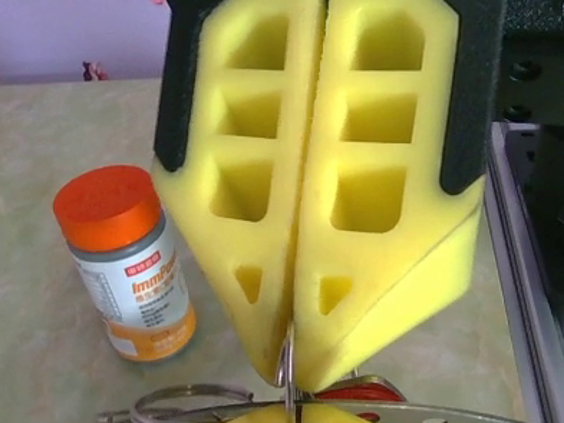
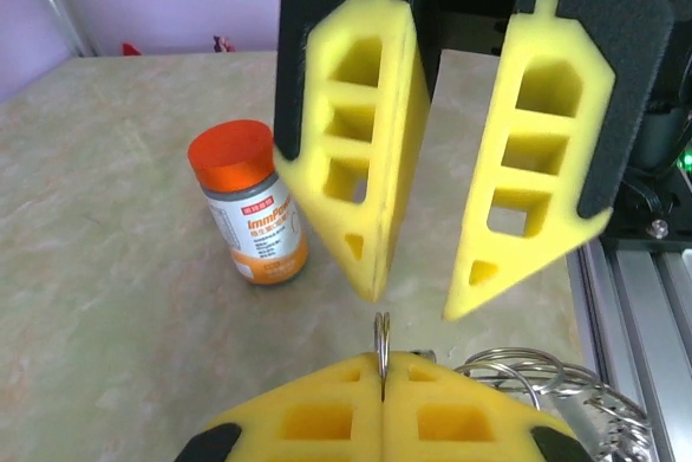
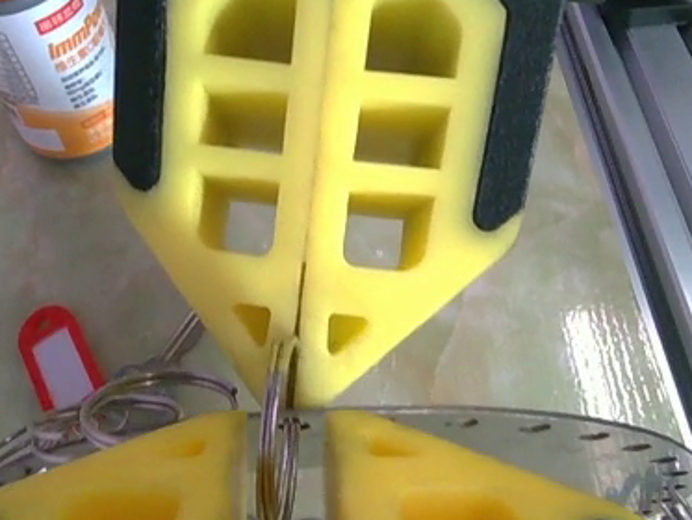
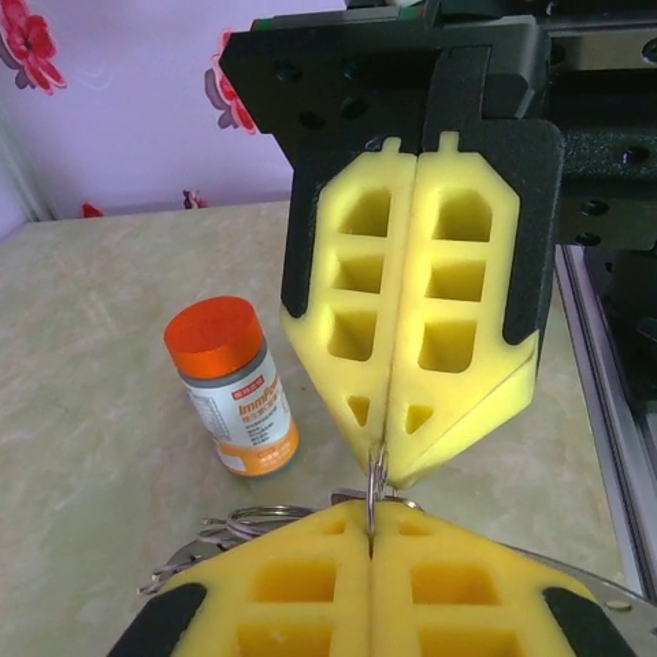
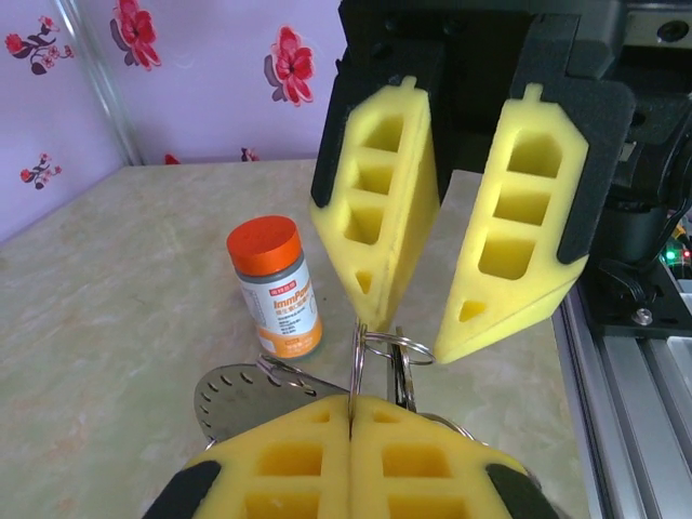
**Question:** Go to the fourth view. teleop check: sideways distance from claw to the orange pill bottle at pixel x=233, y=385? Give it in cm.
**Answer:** Measured left/right from the fingertips, the orange pill bottle at pixel x=233, y=385 sits 7.6 centimetres to the left.

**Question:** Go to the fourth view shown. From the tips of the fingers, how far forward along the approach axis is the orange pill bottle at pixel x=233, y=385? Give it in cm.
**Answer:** The axial distance from the jaws to the orange pill bottle at pixel x=233, y=385 is 17.0 centimetres.

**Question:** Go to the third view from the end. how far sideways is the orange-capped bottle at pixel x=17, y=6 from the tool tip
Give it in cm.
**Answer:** The left/right displacement of the orange-capped bottle at pixel x=17, y=6 relative to the tool tip is 9.2 centimetres to the left.

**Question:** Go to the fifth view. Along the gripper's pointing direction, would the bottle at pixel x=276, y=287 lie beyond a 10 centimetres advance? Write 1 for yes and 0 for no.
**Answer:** 1

